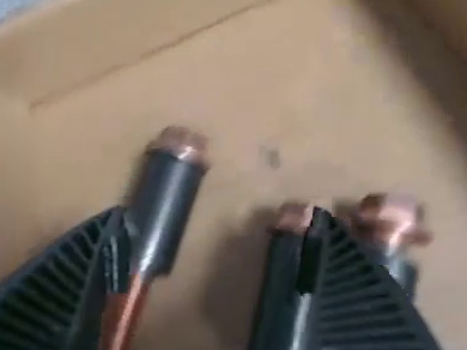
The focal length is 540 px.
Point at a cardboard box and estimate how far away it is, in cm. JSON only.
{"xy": [341, 30], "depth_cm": 18.4}
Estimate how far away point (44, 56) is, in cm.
18.6
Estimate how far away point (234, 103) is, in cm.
18.4
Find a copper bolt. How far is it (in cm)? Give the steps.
Pixel: (389, 219)
Endpoints: (392, 194), (392, 251)
Apparent size = 251 - 194 = 57 px
Physical size ~ 1.4 cm
Distance from the camera = focal length * physical size / apparent size = 540 * 1.4 / 57 = 13.3 cm
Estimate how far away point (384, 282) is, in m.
0.101
